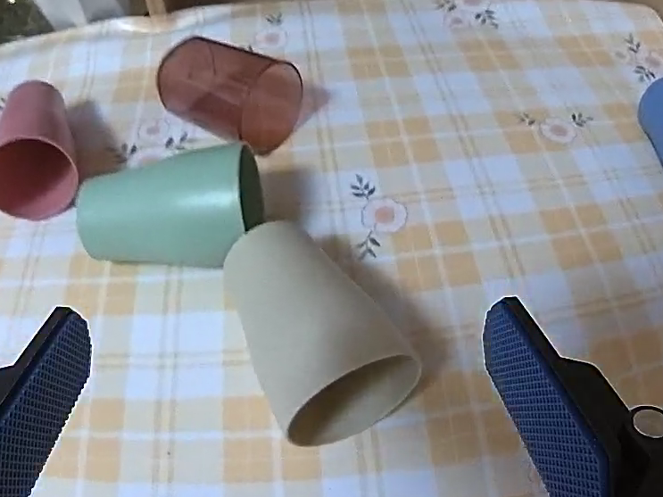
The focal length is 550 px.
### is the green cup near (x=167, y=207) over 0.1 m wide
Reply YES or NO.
NO.

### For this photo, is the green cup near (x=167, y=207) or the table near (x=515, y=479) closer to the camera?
table

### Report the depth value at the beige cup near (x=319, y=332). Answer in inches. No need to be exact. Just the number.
9

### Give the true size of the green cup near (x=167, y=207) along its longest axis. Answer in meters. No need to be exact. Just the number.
0.11

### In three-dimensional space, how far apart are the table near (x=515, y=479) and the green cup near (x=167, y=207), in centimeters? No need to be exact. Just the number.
24

